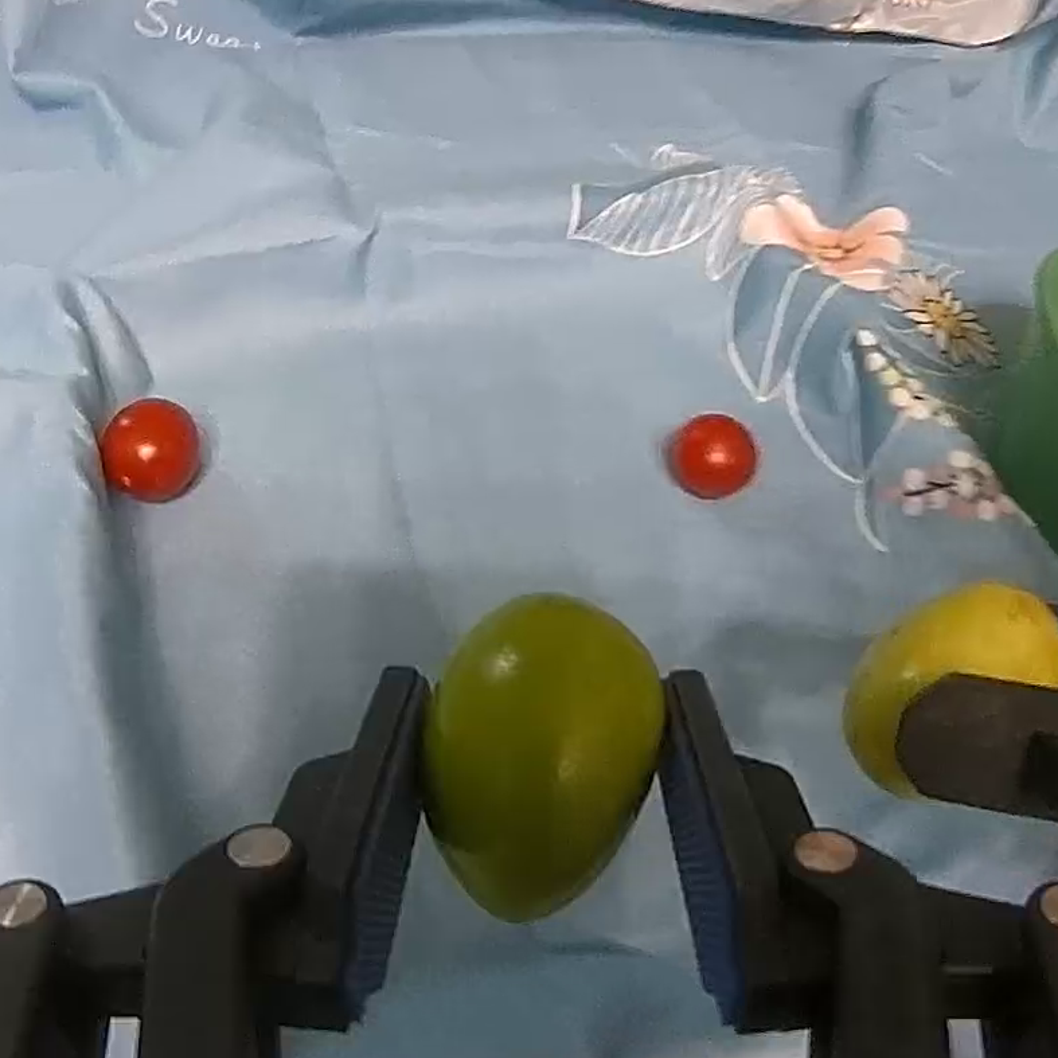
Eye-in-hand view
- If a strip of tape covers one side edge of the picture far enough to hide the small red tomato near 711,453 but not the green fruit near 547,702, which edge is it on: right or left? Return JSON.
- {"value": "right"}
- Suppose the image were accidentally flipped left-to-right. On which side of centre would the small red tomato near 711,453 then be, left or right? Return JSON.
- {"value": "left"}
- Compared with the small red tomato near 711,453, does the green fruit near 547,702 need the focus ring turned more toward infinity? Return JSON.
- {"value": "no"}
